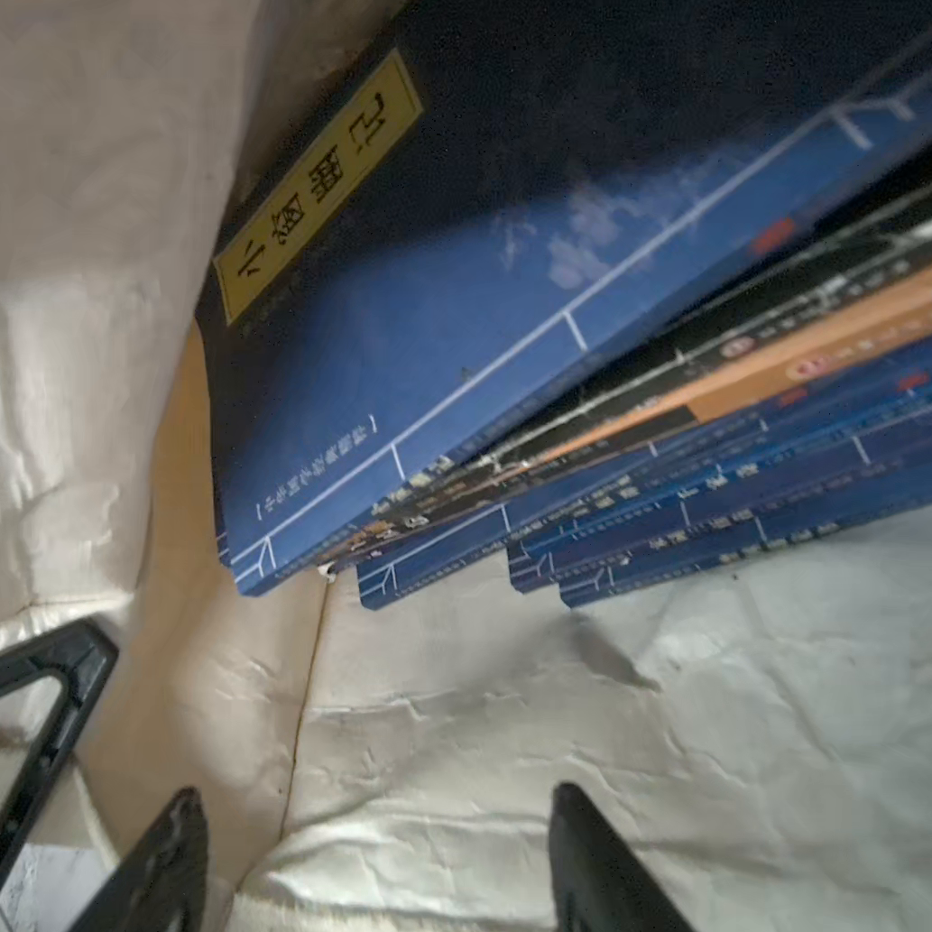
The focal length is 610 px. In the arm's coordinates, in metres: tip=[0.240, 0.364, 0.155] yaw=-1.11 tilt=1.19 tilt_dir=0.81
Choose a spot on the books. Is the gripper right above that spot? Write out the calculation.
Books: pixel (602, 310)
Going straight down, the gripper lands at: (655, 861)
Gap right in the picture ≈ 0.049 m, after correcting for the viewing angle (in raw pixels, the point is left of the landing spot)
Gap up in the picture ≈ 0.082 m
Picture right, in the arm's axes = (cos(yaw), sin(yaw)) = (cos(-1.11), sin(-1.11)) = (0.445, -0.896)
Picture up, in the arm's axes = (-sin(yaw), cos(yaw)) = (0.896, 0.445)
Move = gap right * picture right + gap up * picture up = 0.049 * (0.445, -0.896) + 0.082 * (0.896, 0.445) = (0.095, -0.007) m
Goal = tip + move = (0.240, 0.364) + (0.095, -0.007) = (0.335, 0.357) m
Distance to move = sqrt(0.095^2 + (-0.007)^2) = 0.095 m
Lined up (within 0.02 m)? 0.095 >= 0.02, so no
